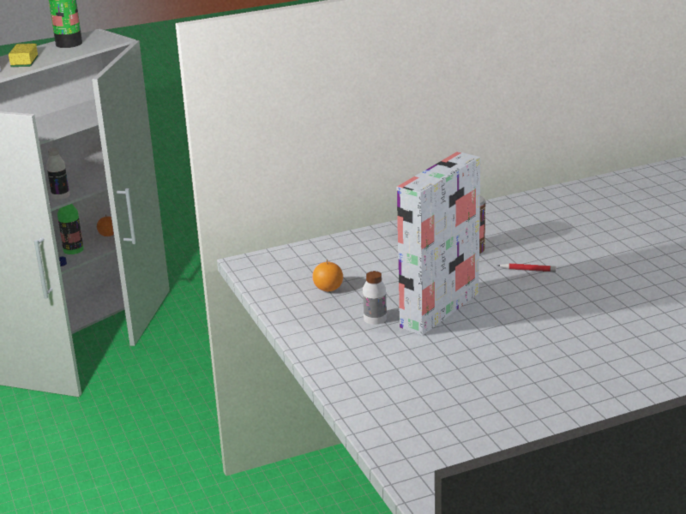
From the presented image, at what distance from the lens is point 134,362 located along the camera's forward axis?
345.7 cm

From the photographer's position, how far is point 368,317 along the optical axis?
92.06 inches

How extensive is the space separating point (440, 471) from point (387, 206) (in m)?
1.254

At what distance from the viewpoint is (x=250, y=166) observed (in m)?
2.644

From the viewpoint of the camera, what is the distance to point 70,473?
300.7 centimetres

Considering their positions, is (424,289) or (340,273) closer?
(424,289)

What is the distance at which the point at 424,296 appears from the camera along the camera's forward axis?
226.5 centimetres

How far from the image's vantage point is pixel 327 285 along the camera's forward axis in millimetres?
2435

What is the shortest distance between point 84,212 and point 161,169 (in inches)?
39.83

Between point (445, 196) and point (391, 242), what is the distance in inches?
17.35

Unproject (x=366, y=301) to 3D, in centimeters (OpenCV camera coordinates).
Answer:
(4.6, 8.7, 232.5)

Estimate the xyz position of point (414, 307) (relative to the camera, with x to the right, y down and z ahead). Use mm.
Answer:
(136, 97, 2279)

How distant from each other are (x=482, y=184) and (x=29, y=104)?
1.392 meters

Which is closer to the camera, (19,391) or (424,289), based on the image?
(424,289)

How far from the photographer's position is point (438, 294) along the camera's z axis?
2303 mm

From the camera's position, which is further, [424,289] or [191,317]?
[191,317]

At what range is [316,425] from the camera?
9.899ft
